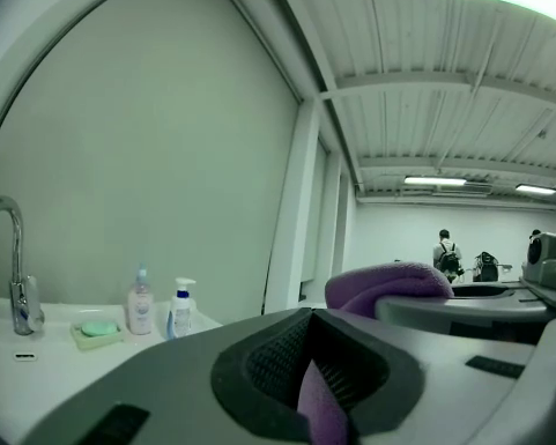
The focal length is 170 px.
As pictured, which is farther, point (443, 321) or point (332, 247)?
point (332, 247)

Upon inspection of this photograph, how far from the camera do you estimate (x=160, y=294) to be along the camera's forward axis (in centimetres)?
64.7

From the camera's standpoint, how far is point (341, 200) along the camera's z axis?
2978 mm

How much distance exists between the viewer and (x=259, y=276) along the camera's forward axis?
1.24 m

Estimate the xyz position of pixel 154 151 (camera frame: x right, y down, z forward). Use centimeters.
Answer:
(-48.6, -26.7, 60.0)

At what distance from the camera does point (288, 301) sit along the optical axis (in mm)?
1245

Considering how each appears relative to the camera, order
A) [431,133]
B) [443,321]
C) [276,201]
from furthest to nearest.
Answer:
1. [431,133]
2. [276,201]
3. [443,321]

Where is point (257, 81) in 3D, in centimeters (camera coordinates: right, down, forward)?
(-17.7, -96.4, 102.2)

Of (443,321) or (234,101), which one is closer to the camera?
(443,321)

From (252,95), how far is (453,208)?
4.53 meters

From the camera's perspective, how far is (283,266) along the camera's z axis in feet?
4.29

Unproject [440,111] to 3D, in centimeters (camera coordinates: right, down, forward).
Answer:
(190.5, -138.9, 132.9)

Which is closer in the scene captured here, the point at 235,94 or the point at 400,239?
the point at 235,94

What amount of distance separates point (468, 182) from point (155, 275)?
14.882 ft

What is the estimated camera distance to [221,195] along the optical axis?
91.4cm

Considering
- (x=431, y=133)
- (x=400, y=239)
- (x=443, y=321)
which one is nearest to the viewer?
(x=443, y=321)

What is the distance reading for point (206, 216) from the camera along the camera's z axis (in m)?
0.85

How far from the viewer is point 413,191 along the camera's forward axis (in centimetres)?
316.0

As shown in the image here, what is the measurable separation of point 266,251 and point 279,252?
10.4cm

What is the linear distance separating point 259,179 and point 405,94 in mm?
1926

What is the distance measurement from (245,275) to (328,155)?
209.2 centimetres

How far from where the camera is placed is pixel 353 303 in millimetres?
111

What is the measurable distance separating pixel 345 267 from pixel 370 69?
2920 millimetres
